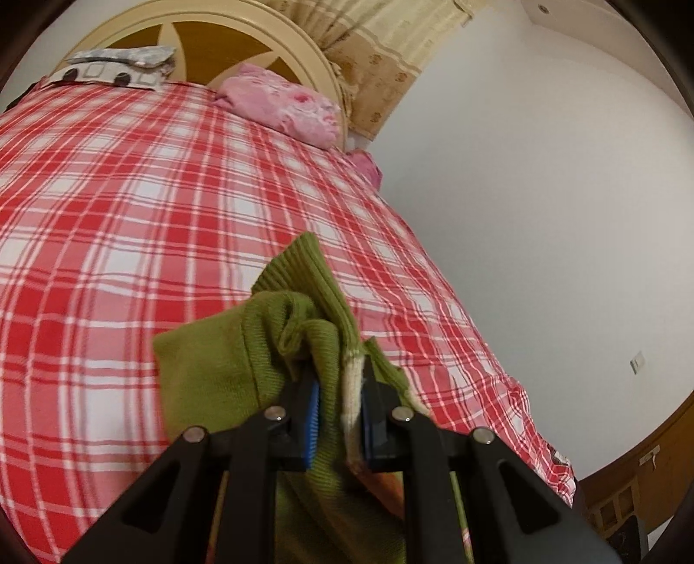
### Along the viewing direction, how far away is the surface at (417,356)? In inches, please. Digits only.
14.8

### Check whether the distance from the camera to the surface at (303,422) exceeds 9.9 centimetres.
No.

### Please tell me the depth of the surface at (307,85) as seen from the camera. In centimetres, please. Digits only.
106.0

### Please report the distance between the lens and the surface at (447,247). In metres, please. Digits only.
1.622

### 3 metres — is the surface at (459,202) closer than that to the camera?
Yes.

